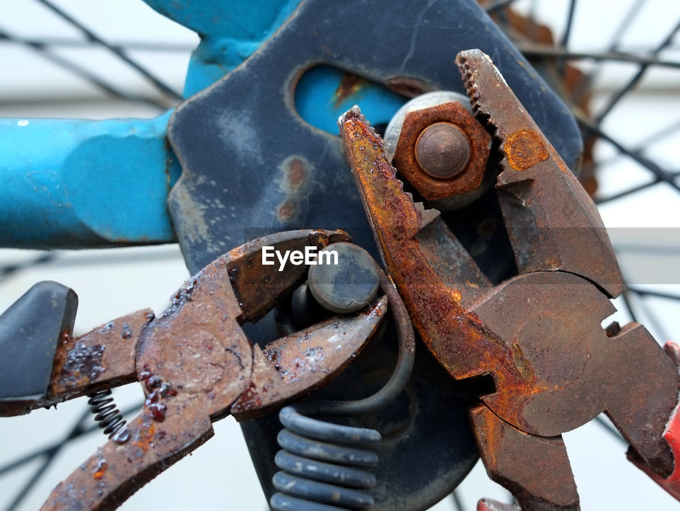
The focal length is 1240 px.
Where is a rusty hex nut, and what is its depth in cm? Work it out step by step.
Position in the image: (442, 151)
Opposite edges: (432, 106), (452, 196)
Size in pixels = sqrt((452 - 432)**2 + (196 - 106)**2) = 92 px
Actual size ~ 1.5 cm
Depth = focal length * actual size / size in pixels = 1240 * 1.5 / 92 = 20.2 cm
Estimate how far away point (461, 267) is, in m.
0.204
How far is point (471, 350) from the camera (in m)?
0.199
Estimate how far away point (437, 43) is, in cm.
22.0
